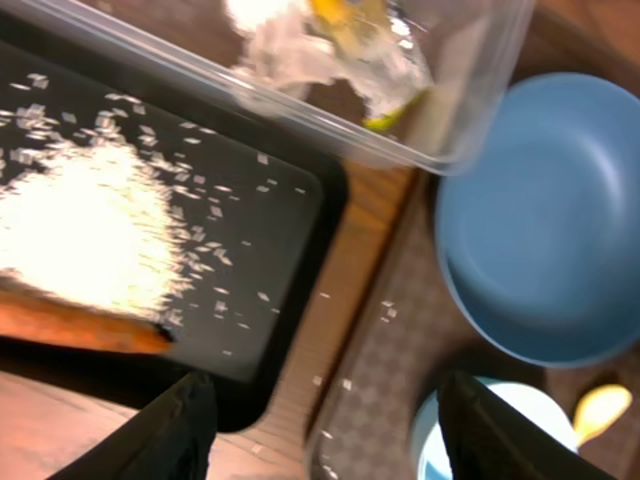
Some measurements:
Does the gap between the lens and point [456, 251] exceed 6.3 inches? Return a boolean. True
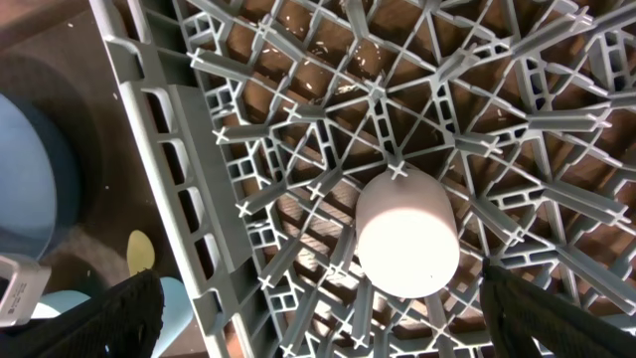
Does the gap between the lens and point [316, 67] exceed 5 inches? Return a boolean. True
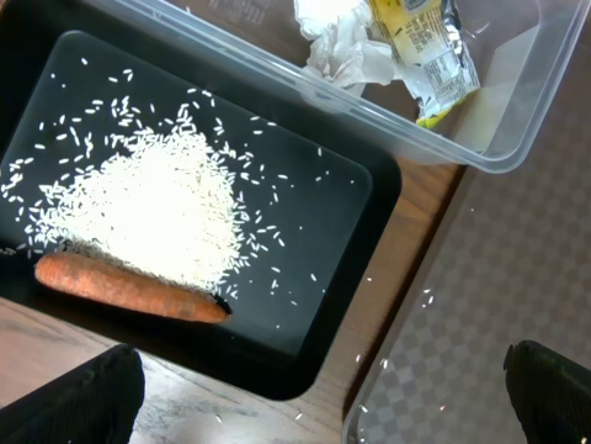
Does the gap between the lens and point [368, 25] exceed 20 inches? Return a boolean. False
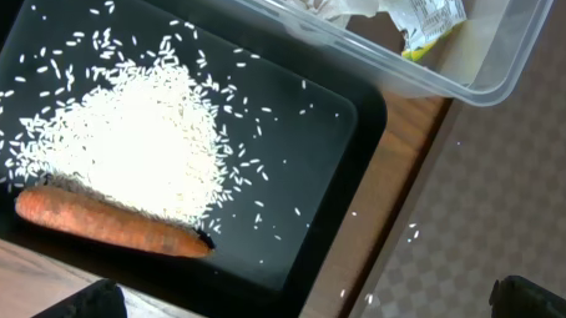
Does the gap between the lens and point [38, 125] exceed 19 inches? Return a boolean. False
